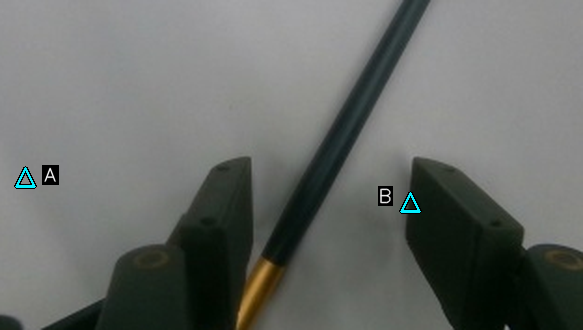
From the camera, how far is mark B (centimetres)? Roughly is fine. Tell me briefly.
11 centimetres, roughly.

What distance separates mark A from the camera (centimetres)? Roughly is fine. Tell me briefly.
About 12 centimetres from the camera.

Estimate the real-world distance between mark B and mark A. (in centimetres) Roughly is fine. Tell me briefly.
My estimate is 11 centimetres.

